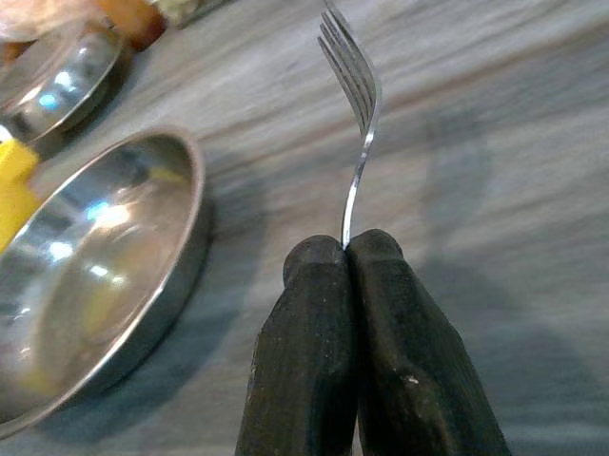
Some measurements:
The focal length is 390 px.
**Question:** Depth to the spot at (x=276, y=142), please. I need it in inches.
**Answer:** Roughly 7.3 in from the viewpoint.

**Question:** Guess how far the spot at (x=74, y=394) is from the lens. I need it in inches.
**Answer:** About 5.2 in from the camera.

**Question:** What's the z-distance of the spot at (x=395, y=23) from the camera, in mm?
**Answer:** Somewhere near 189 mm.

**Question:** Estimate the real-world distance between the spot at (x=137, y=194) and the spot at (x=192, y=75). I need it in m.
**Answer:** roughly 0.116 m

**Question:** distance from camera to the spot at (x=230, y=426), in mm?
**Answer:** About 117 mm.

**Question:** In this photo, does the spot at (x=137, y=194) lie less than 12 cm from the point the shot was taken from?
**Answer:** No.

